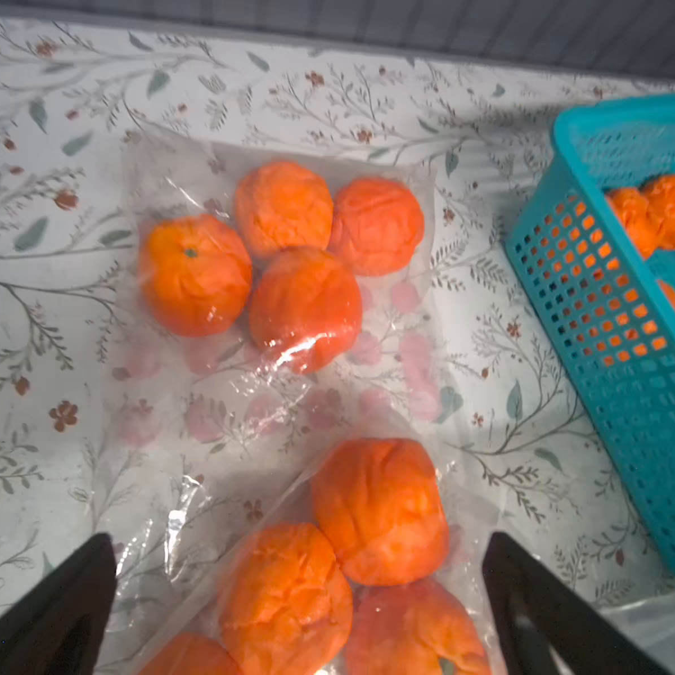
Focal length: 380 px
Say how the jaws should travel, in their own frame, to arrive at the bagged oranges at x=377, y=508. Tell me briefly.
Move 3.7 cm right, 5.9 cm down and 6.1 cm forward.
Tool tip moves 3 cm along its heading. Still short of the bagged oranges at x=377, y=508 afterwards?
yes
